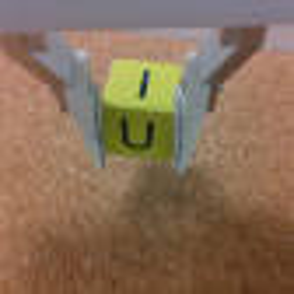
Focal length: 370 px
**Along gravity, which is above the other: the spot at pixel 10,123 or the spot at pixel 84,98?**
the spot at pixel 84,98

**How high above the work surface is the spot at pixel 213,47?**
about 10.1 cm

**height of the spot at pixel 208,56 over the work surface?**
about 9.7 cm

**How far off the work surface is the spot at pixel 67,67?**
about 9.2 cm

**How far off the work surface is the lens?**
about 16.5 cm

